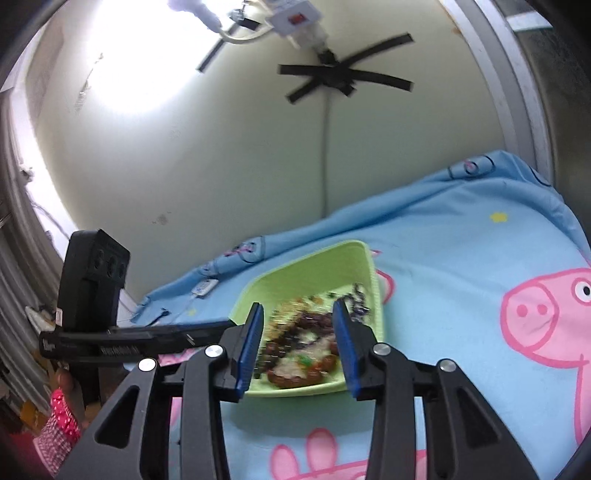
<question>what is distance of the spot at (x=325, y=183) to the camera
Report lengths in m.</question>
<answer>0.371</answer>
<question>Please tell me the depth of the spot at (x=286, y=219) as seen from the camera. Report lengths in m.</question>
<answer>0.427</answer>
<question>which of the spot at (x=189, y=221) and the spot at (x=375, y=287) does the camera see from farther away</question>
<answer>spot at (x=189, y=221)</answer>
